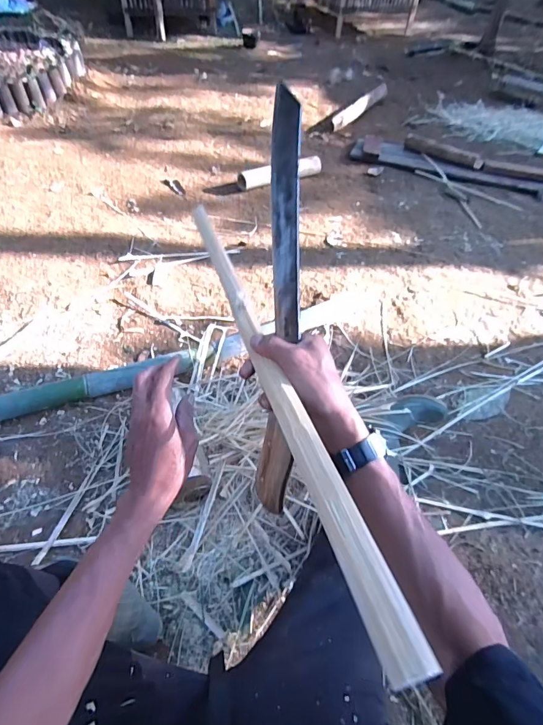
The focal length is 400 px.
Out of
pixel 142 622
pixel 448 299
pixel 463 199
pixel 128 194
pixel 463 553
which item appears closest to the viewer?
pixel 142 622

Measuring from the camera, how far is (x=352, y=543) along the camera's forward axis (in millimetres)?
251

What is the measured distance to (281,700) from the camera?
1.518 feet

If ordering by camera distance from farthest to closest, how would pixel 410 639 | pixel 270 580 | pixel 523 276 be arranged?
1. pixel 523 276
2. pixel 270 580
3. pixel 410 639

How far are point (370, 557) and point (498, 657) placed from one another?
14.6 centimetres

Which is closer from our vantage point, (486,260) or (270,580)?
(270,580)

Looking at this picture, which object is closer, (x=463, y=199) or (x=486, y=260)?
(x=486, y=260)

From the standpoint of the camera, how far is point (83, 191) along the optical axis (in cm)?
198.5

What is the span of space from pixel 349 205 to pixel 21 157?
1830mm

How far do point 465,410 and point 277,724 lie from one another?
102.5 centimetres

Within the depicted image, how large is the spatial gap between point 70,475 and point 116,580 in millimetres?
730

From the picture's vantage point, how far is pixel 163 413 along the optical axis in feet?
1.264

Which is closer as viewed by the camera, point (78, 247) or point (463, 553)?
point (463, 553)

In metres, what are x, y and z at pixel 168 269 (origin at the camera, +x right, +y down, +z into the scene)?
(-0.422, -0.371, 1.603)

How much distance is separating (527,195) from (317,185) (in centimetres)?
116.5

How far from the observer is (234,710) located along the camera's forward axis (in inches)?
16.60

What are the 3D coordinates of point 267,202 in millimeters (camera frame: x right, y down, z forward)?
(-27, -785, 2015)

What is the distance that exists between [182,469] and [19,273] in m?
1.490

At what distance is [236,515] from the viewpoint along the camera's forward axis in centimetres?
87.7

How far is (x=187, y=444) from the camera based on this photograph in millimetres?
396

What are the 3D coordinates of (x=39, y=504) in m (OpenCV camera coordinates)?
(-0.549, 0.334, 0.895)

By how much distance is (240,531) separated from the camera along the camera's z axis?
0.862 metres

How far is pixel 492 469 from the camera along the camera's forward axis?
1091mm
